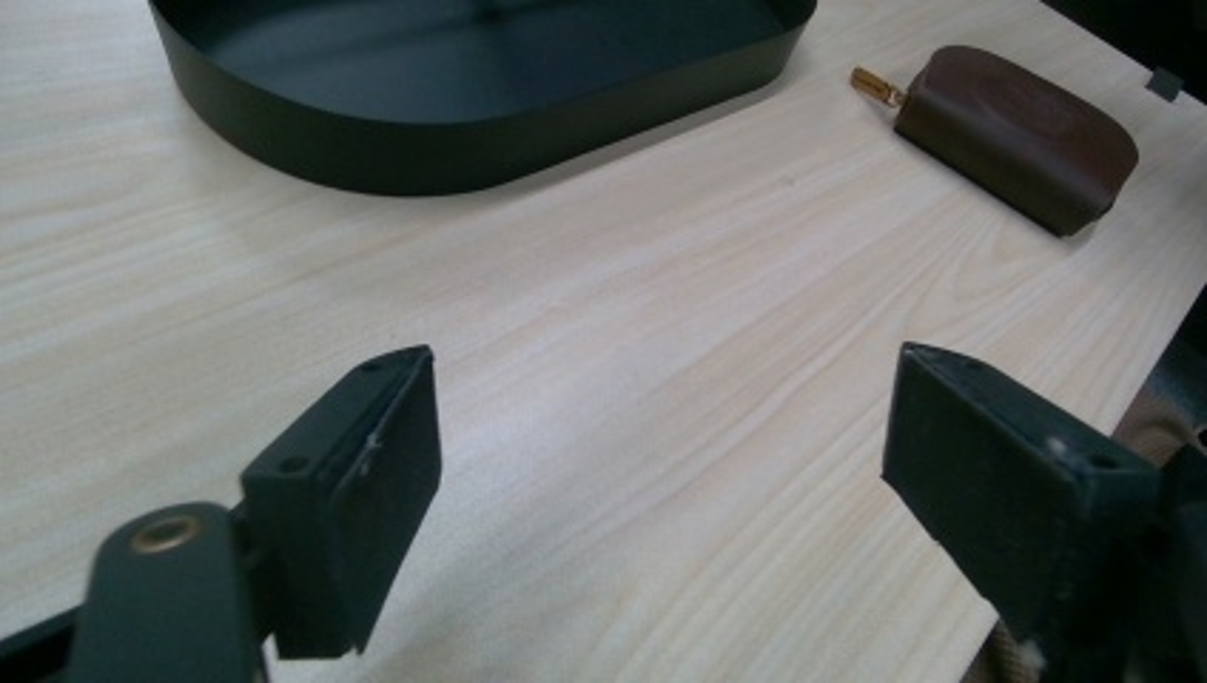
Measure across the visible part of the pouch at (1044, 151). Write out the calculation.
Physical size ≈ 10.0 cm
Edge pixels: (920, 72), (1114, 195)
Apparent size = √((1114 - 920)² + (195 - 72)²) = 230 px
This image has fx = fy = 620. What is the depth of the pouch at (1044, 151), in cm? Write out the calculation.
Distance = focal length × physical size / apparent size = 620 × 10.0 / 230 = 27.0 cm
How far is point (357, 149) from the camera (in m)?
0.18
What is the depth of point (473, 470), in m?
0.15
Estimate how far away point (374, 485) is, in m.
0.07
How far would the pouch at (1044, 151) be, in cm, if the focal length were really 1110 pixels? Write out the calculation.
Distance = focal length × physical size / apparent size = 1110 × 10.0 / 230 = 48.3 cm
